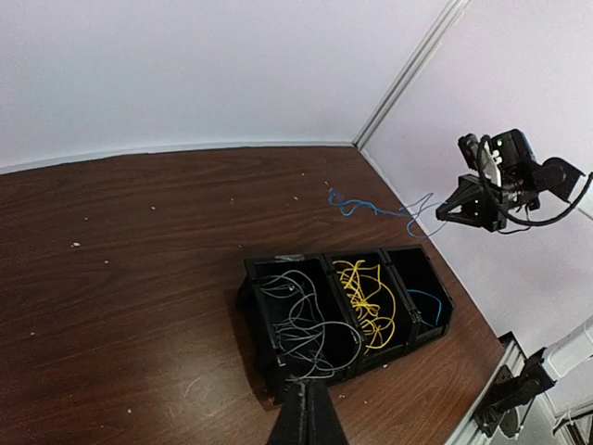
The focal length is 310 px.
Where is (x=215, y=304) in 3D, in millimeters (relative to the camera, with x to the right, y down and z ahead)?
(-123, 100, 411)

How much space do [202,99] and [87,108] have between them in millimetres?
216

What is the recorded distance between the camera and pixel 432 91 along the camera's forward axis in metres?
0.728

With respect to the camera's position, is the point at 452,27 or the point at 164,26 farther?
the point at 452,27

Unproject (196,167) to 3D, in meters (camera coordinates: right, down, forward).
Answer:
(-0.203, -0.122, 0.558)

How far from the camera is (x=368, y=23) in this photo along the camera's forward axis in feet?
1.865

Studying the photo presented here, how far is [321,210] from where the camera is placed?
2.089 ft

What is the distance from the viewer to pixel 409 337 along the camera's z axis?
0.448 metres

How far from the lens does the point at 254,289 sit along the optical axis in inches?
14.31

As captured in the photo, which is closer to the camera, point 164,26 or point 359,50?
point 164,26

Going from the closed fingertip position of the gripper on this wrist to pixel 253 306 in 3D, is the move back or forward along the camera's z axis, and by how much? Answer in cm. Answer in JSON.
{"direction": "forward", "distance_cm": 30.3}

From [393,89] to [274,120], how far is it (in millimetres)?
368

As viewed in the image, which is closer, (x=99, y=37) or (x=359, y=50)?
(x=99, y=37)

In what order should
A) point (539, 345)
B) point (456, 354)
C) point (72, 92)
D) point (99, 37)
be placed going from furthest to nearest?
point (539, 345) → point (456, 354) → point (72, 92) → point (99, 37)

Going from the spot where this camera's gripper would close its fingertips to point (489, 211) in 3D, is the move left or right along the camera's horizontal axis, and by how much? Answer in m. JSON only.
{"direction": "right", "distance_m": 0.279}

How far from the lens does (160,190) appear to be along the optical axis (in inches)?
19.13

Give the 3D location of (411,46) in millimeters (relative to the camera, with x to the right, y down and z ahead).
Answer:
(282, -487, 691)

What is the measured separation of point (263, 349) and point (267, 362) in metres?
0.022

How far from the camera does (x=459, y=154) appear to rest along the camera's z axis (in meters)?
0.713

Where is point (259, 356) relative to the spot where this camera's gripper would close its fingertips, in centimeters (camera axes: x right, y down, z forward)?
(-5.8, 10.7, 28.4)

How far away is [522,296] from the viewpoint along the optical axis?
0.636 meters

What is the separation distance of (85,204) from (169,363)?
277 mm

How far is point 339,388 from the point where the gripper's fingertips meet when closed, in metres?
0.363

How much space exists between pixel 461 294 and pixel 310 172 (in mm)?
466

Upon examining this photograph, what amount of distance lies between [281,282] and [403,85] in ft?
2.142

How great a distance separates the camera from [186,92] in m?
0.502

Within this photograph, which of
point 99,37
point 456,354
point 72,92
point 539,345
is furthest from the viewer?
point 539,345
